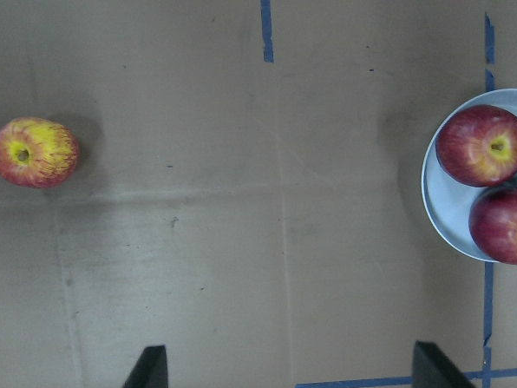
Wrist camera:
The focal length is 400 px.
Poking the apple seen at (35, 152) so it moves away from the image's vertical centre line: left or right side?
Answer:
Right.
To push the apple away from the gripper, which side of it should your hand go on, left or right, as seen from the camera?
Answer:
Right.
